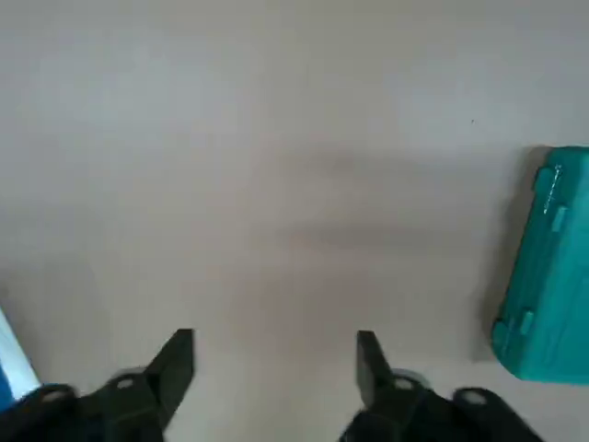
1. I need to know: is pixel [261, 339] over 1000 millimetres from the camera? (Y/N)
N
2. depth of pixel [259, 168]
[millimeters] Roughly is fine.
Roughly 484 millimetres from the viewpoint.
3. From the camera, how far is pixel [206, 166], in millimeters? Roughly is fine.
477 millimetres or so.
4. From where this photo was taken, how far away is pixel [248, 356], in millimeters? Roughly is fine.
560 millimetres.
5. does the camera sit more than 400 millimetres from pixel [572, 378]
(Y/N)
Y
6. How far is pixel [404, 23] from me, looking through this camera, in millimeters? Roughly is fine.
The camera is 450 millimetres from pixel [404, 23].
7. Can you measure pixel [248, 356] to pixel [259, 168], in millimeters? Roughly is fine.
~295 millimetres
